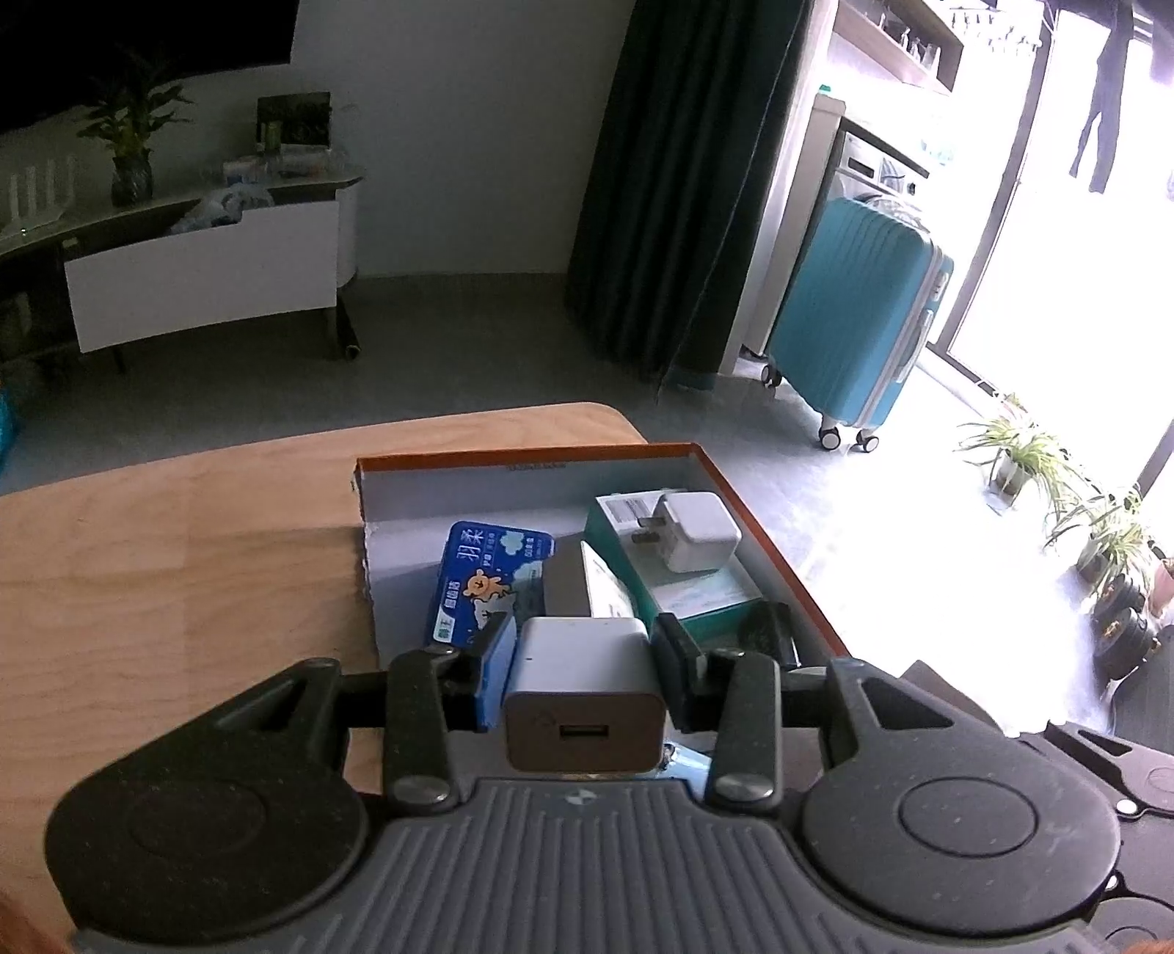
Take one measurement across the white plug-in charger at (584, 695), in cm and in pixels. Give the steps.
Real size ≈ 3.3 cm
Edges: (506, 695), (660, 695)
Size in the image = 660 − 506 = 154 px
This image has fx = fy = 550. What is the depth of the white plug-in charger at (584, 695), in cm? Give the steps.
Depth = focal length × real size ÷ size in the image = 550 × 3.3 ÷ 154 = 11.8 cm
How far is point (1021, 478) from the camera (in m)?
1.313
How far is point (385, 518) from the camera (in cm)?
32.8
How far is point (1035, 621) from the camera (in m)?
1.033
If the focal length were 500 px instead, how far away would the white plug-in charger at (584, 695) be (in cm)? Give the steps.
Depth = focal length × real size ÷ size in the image = 500 × 3.3 ÷ 154 = 10.7 cm
